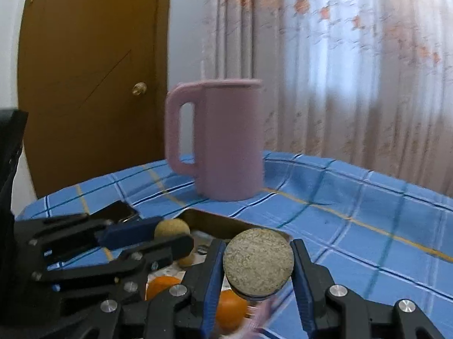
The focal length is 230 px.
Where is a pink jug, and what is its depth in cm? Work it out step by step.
Position in the image: (226, 169)
Endpoints: (165, 141), (262, 139)
Span in the image = sqrt((262 - 165)**2 + (141 - 139)**2) = 97 px
Real span ~ 16.9 cm
Distance = focal length * real span / span in the image = 230 * 16.9 / 97 = 40.1 cm
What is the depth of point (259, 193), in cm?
45.2
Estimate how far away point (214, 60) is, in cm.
83.4
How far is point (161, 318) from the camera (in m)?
0.060
